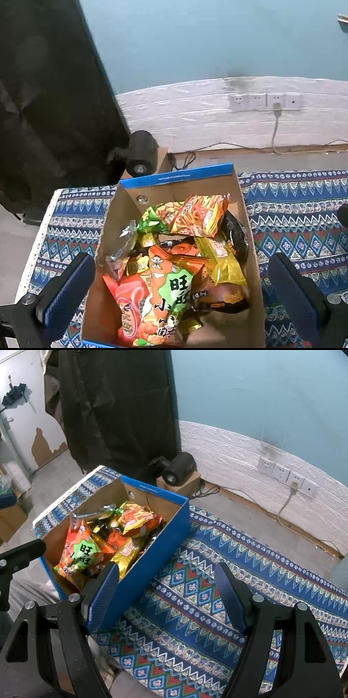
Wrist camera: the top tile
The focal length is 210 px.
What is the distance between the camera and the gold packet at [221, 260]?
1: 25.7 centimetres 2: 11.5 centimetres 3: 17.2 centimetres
1
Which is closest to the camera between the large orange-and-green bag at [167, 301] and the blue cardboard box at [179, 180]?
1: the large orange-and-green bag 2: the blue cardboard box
1
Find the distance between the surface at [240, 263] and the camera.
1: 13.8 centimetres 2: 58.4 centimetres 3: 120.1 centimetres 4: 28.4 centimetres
4
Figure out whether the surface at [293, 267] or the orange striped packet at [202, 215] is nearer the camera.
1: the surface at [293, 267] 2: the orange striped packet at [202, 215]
1
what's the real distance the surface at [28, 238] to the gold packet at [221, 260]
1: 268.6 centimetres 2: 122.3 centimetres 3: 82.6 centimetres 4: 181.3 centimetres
2
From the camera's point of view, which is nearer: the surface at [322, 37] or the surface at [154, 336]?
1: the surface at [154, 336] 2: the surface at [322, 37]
1
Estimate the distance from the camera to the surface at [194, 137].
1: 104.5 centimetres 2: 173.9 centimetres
1
